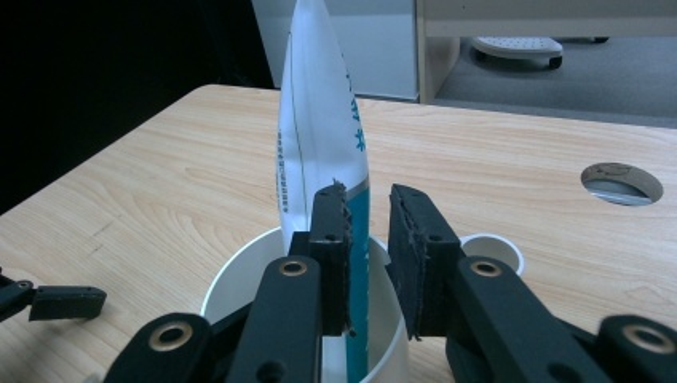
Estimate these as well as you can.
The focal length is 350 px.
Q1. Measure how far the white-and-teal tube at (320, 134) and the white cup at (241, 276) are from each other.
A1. 8.0 cm

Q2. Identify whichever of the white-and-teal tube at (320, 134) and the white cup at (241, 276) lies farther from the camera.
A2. The white cup

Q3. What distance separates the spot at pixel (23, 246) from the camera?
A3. 33.0 cm

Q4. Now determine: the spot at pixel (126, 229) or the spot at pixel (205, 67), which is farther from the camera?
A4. The spot at pixel (205, 67)

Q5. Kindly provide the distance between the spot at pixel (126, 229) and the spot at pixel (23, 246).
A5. 10.7 cm

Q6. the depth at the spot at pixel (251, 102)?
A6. 47.4 cm

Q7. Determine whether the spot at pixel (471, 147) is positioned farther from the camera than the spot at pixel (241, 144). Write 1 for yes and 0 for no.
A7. 0

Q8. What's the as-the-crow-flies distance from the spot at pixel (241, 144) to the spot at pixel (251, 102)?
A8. 10.3 cm

